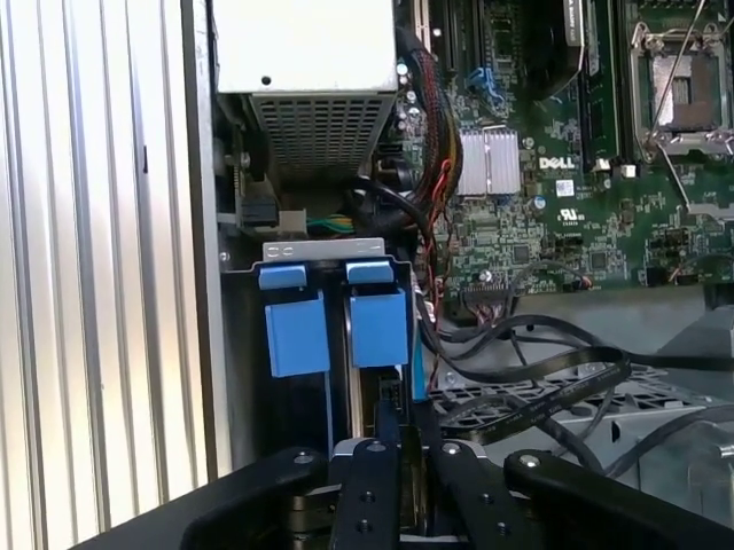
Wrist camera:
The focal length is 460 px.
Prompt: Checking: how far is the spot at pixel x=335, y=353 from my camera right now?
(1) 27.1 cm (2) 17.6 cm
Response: (2) 17.6 cm

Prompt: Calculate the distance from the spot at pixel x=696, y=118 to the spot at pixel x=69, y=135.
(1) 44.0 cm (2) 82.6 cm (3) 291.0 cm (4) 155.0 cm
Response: (1) 44.0 cm

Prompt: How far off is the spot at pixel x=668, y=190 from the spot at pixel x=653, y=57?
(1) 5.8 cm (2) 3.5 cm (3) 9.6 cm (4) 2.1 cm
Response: (3) 9.6 cm

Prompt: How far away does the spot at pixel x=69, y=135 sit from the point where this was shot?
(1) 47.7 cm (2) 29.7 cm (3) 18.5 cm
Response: (2) 29.7 cm

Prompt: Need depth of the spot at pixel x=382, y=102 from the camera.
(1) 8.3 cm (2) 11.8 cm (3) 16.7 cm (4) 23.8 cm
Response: (3) 16.7 cm

